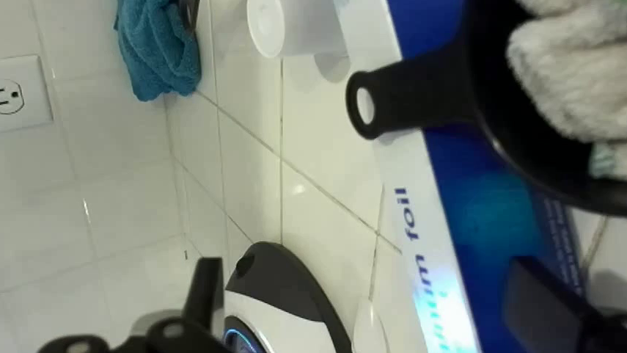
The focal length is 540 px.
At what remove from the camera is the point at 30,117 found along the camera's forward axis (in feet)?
1.753

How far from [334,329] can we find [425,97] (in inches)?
9.88

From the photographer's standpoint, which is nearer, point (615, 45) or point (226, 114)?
point (615, 45)

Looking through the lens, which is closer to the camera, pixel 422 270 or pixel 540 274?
pixel 540 274

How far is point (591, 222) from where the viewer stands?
20.2 centimetres

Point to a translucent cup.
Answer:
[302, 12]

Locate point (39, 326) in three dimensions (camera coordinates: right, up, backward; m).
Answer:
(-0.347, -0.189, -0.645)

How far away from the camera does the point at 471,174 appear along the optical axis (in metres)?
0.187

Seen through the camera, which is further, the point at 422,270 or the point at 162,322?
the point at 422,270

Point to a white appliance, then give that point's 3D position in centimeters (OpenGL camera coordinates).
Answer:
(292, 328), at (-1.6, -11.4, -39.6)

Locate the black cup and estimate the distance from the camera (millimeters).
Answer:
(489,78), 151 millimeters

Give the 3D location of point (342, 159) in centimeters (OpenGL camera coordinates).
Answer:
(1.7, 1.0, -33.0)

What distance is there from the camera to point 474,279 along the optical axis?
18.7cm

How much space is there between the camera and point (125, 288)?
699 millimetres

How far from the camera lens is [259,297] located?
43.0 cm

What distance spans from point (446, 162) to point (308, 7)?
124 millimetres

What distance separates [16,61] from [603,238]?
0.515 metres

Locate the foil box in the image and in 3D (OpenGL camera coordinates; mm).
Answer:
(456, 195), at (48, -7, -186)

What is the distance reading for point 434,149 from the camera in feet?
0.605

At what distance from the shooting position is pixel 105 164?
0.605m

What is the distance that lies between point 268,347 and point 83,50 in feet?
1.168
